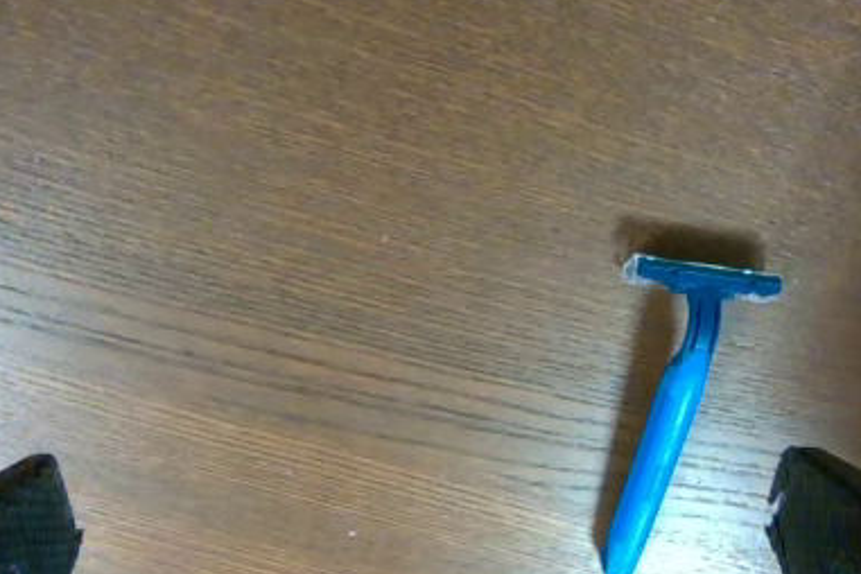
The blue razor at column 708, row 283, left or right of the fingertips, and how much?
78 mm to the right
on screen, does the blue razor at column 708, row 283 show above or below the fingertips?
above
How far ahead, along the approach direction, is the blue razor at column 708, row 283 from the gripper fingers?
107 mm
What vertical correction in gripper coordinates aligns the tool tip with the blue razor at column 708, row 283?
31 mm down
